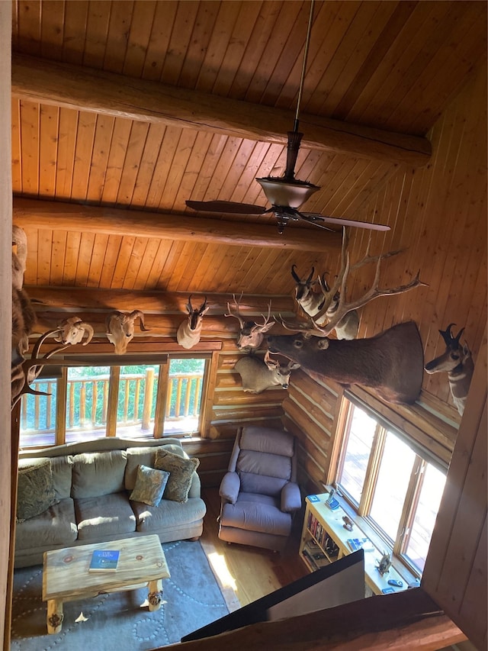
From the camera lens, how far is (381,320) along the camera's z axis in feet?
16.6

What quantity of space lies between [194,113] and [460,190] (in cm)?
243

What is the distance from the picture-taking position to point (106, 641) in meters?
4.41

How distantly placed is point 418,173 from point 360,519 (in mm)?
3937

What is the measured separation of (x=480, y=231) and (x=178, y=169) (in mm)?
2780

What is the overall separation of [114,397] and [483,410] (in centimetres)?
591

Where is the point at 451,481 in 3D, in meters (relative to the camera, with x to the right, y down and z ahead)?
(0.55, 0.41, 1.21)

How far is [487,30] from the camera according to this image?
3559mm

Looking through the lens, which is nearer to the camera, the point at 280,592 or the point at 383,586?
the point at 280,592

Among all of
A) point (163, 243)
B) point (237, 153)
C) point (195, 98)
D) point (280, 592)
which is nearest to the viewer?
point (280, 592)

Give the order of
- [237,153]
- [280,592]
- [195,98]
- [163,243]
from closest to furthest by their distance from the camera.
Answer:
1. [280,592]
2. [195,98]
3. [237,153]
4. [163,243]

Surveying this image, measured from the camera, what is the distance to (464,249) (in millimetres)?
4012

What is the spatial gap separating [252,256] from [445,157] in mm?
2550

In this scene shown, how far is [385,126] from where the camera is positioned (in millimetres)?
4410

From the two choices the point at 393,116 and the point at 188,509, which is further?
the point at 188,509

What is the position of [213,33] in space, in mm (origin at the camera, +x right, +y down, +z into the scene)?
(-222, -2157, 3361)

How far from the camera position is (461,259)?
13.3 feet

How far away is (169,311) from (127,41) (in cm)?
352

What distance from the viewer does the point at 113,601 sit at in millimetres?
4887

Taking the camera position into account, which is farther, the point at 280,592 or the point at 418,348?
the point at 418,348

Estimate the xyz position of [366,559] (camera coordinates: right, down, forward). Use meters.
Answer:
(1.27, 2.43, 4.73)

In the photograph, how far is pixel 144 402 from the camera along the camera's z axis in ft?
22.2

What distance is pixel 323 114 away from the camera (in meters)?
4.22
